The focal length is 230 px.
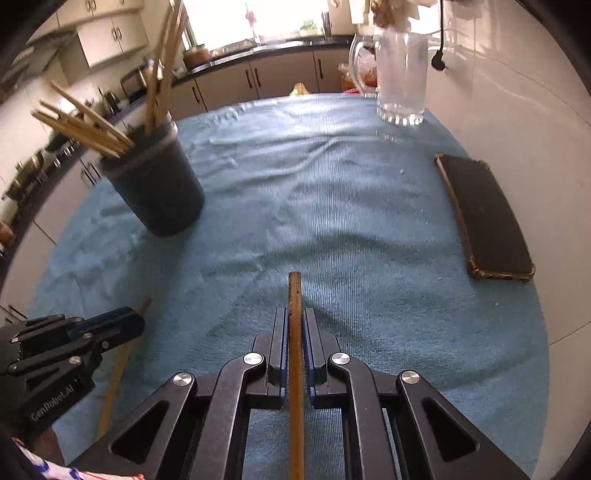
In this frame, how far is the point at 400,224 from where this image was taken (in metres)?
0.17

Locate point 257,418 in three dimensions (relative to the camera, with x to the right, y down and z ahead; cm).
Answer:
(-2.0, 9.7, 10.8)

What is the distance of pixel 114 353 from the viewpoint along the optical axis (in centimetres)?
14.0

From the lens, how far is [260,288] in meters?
0.16

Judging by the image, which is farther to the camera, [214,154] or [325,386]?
[214,154]

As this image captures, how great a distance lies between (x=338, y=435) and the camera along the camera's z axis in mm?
96

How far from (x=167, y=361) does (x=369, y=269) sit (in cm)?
16.1

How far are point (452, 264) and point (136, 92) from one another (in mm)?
1878

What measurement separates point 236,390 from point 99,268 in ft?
0.84

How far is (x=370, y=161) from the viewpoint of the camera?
0.727 ft

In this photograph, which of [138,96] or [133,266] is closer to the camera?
[133,266]

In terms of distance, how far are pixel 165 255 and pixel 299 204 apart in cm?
13.5

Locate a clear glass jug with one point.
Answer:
(401, 74)

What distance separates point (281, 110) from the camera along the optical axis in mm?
344

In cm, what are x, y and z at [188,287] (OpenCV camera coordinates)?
(-8.3, 2.6, 16.9)

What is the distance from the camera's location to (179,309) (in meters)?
0.16

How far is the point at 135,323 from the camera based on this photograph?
12.9cm

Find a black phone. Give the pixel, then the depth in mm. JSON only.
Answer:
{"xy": [484, 218], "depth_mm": 149}
